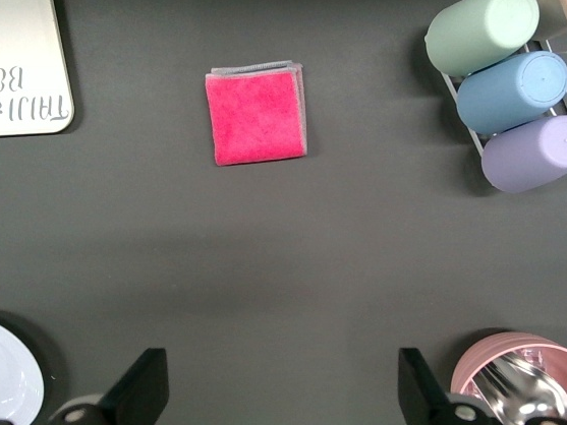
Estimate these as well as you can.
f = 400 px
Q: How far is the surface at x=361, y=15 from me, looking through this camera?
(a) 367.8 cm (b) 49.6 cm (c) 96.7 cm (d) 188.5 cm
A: b
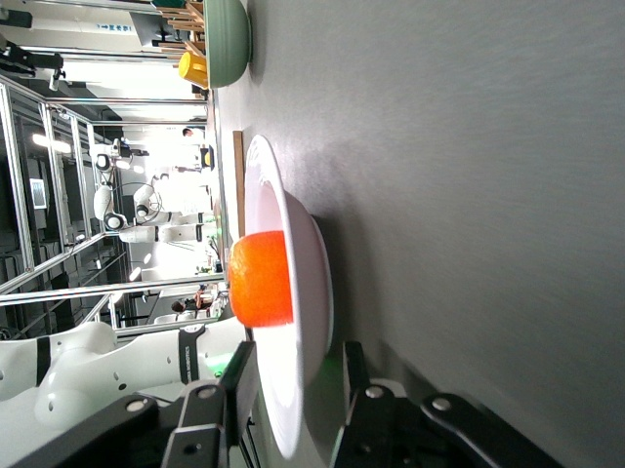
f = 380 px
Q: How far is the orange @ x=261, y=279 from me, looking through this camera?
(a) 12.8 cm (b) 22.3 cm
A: b
